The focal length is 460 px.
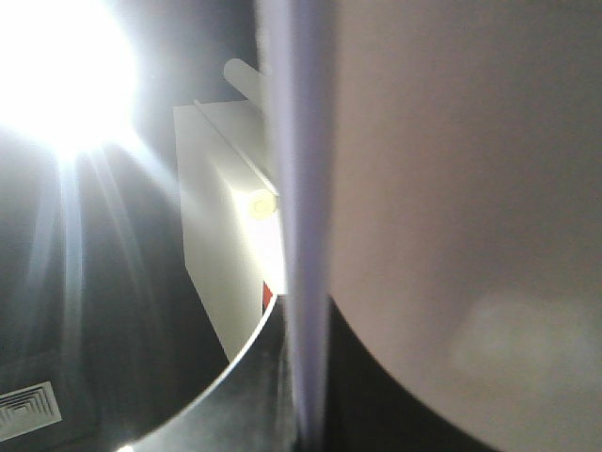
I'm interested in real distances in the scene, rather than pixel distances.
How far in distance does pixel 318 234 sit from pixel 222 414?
185 millimetres

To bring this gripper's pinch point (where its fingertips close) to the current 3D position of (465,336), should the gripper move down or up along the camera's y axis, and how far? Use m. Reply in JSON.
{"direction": "down", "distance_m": 0.069}

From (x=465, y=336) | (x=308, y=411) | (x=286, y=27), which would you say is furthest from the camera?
(x=465, y=336)

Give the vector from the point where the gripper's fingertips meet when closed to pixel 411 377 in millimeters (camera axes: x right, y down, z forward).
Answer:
(90, 102, 255)

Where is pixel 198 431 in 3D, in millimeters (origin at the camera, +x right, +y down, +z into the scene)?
(-13, 29, 63)

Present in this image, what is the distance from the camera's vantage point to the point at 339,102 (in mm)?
455

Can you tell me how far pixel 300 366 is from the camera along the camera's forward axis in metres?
0.113

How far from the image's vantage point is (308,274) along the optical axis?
0.346ft

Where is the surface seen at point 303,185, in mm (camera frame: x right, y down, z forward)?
(1, -4, 77)

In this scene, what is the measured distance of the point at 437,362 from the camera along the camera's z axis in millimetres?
396

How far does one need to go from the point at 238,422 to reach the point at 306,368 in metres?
0.046

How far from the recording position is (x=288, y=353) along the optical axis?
0.296 ft

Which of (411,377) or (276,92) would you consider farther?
(411,377)

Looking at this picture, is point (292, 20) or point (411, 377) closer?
point (292, 20)

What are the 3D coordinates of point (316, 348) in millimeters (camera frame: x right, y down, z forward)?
(4, 29, 98)

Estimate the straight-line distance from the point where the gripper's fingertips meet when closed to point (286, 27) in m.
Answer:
0.078

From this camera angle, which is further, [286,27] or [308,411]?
[308,411]

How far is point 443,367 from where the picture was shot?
392 millimetres

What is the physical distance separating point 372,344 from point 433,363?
16.1cm

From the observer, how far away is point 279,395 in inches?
2.94

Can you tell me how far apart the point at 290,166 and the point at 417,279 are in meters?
0.357

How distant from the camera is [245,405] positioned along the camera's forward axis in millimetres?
70

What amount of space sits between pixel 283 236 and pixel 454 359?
0.347 m

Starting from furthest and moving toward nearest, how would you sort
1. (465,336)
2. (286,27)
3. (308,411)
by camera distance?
(465,336)
(308,411)
(286,27)

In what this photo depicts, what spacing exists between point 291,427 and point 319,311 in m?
0.025

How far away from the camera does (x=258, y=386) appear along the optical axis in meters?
0.076

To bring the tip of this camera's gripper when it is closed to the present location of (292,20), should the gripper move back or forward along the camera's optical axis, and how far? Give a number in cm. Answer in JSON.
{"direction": "back", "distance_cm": 5.1}
